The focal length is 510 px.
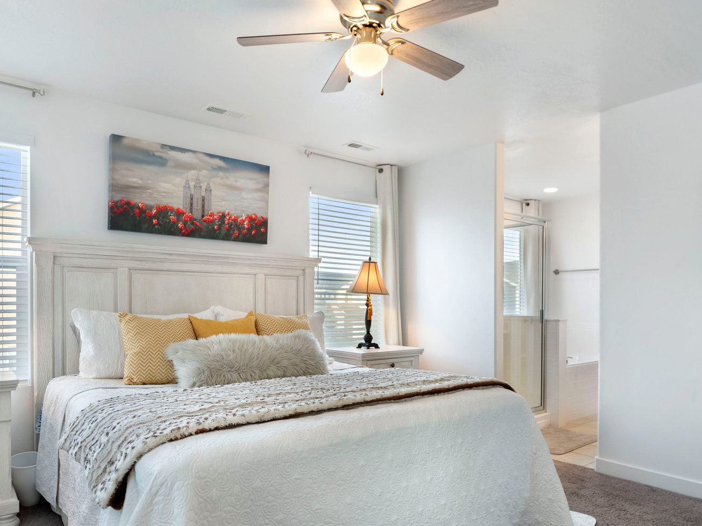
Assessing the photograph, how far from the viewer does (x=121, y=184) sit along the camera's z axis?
3.47 metres

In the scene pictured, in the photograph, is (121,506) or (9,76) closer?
(121,506)

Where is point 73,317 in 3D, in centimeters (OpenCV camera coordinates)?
(-165, 33, 297)

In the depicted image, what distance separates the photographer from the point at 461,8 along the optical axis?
80.2 inches

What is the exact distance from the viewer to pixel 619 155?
3.54 meters

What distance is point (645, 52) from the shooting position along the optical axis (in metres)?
2.80

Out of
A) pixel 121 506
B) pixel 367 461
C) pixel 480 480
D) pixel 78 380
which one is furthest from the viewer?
pixel 78 380

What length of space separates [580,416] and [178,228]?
14.0ft

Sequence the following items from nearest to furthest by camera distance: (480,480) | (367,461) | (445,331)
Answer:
(367,461), (480,480), (445,331)

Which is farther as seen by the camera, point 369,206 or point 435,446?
point 369,206

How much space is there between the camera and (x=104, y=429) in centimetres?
174

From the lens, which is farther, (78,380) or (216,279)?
(216,279)

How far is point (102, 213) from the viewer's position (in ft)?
11.2

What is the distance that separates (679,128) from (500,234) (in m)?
1.41

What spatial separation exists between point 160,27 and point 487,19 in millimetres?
1553

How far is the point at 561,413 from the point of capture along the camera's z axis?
16.0 ft

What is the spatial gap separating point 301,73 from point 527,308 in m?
3.08

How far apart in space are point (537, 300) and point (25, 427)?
4.25 m

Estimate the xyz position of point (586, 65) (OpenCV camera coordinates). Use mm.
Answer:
(1290, -1077, 2950)

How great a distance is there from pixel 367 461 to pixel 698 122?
2881mm

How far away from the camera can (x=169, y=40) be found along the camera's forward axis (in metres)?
2.67

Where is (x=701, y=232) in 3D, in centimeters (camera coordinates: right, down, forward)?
(207, -17, 313)

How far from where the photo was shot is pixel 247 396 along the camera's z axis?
6.71 feet
